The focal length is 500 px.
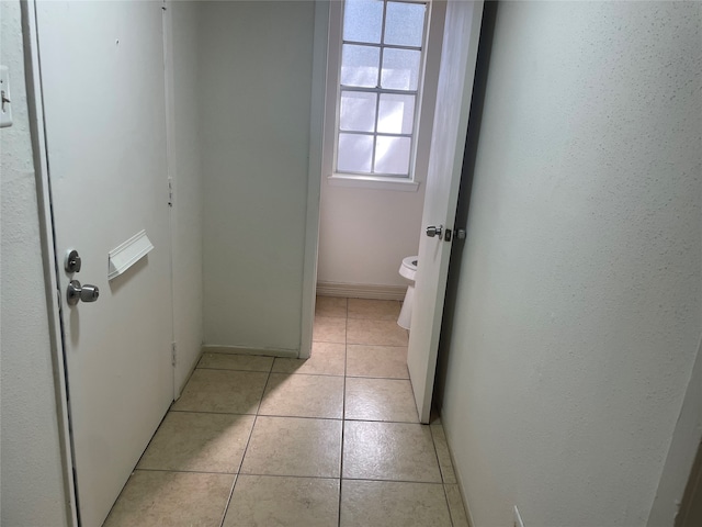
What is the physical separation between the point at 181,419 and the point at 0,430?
1170 millimetres

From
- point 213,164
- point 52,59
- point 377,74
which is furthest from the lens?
point 377,74

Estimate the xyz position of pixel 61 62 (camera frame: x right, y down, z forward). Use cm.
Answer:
(-67, -46, 115)

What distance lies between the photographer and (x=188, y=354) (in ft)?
7.92

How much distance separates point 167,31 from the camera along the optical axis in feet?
6.00

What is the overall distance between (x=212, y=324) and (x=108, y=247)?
50.7 inches

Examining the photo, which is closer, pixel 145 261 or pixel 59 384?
pixel 59 384

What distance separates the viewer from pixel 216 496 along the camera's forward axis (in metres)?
1.73

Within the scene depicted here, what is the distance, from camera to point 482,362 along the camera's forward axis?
1.64 meters

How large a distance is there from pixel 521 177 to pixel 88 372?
131 centimetres

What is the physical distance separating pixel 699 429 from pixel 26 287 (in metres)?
1.23

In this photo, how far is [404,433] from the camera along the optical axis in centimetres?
214

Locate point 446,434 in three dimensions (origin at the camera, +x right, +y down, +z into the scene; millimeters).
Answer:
(403, 715, 2094)

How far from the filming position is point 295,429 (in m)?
2.12

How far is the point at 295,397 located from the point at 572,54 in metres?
1.82

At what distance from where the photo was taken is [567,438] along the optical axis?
1022 mm

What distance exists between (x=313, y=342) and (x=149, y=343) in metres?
1.19

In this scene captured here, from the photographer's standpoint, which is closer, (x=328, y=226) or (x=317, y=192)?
(x=317, y=192)

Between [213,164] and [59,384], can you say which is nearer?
[59,384]

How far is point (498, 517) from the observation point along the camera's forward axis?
1402 millimetres

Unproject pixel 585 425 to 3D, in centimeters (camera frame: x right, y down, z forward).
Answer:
(45, 31, 96)

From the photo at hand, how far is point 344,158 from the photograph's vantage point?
347 cm

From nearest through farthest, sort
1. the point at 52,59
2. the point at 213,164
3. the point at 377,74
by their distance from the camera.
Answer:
the point at 52,59, the point at 213,164, the point at 377,74
